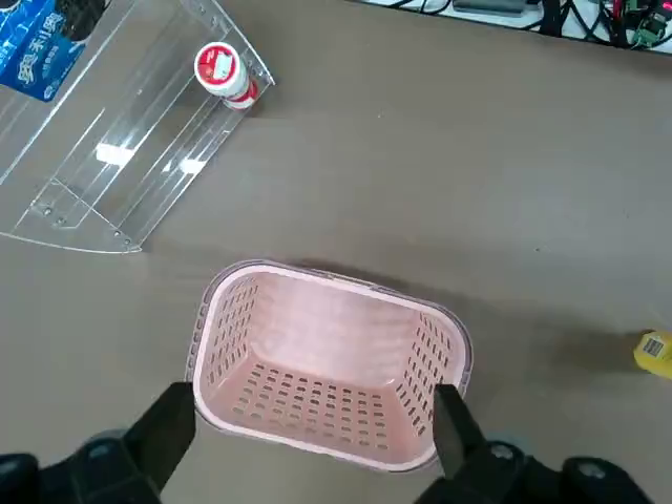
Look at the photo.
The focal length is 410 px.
**Quick one: is the blue biscuit pack leftward of the tool tip?
[A] Yes [B] No**
A

**Compute the distance along the gripper's forward axis from the finger tips to the blue biscuit pack.
[A] 207 millimetres [B] 432 millimetres**
A

**How far is the blue biscuit pack displaced vertically from the end effector's aim, in the end effector frame?
[A] 213 millimetres up [B] 213 millimetres down**
A

